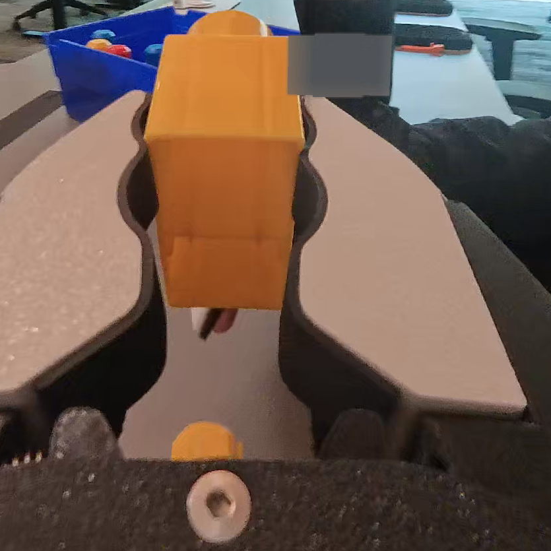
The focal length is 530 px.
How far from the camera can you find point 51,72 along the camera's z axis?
2.356ft

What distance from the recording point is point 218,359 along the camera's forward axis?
1.129ft

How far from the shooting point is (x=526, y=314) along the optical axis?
3.16 inches

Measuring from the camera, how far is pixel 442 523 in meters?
0.057

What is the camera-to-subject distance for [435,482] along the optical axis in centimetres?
6.0

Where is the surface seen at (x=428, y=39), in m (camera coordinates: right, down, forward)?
(0.286, -0.448, 0.942)

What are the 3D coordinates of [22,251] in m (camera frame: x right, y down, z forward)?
(-0.039, -0.004, 0.079)

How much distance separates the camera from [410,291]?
81 mm

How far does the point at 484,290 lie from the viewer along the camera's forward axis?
82 mm

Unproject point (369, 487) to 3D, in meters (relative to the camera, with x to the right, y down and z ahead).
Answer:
(0.008, 0.019, 0.059)

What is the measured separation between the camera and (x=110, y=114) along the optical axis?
10.8 centimetres

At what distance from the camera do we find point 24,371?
6.7 cm
